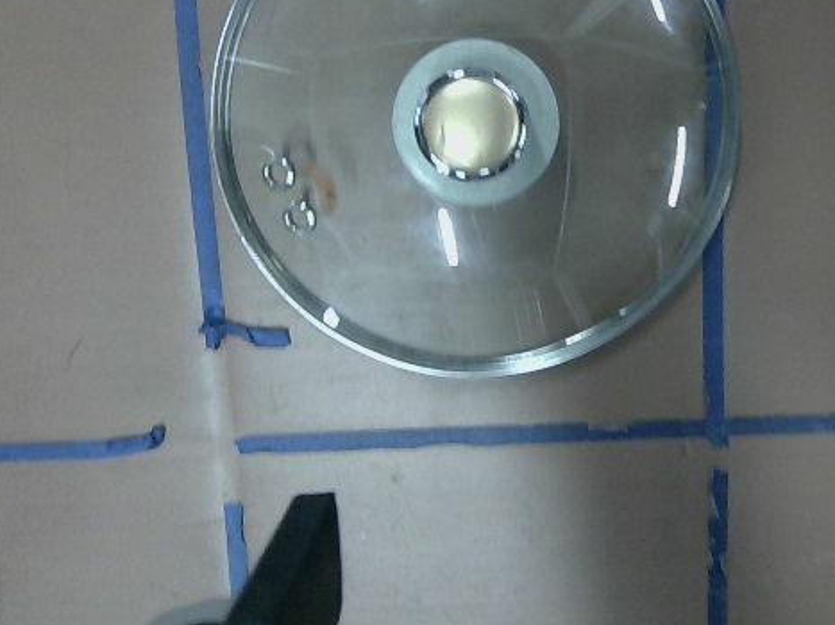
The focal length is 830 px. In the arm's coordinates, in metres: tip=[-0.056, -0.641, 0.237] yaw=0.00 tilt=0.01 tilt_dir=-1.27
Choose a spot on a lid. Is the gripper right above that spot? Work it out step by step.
Lid: pixel (474, 108)
Spot straight below the gripper: (546, 275)
Gap right in the image ≈ -0.030 m
Gap up in the image ≈ 0.080 m
Image right, in the arm's axes = (cos(yaw), sin(yaw)) = (cos(0.00), sin(0.00)) = (1.000, 0.000)
Image up, in the arm's axes = (-sin(yaw), cos(yaw)) = (0.000, 1.000)
Move = gap right · image right + gap up · image up = -0.030 · (1.000, 0.000) + 0.080 · (0.000, 1.000) = (-0.030, 0.080) m
Goal = tip + move = (-0.056, -0.641) + (-0.030, 0.080) = (-0.086, -0.561) m
Length of the move = √((-0.030)² + 0.080²) = 0.085 m
Lined up (within 0.02 m)? 0.085 ≥ 0.02, so no
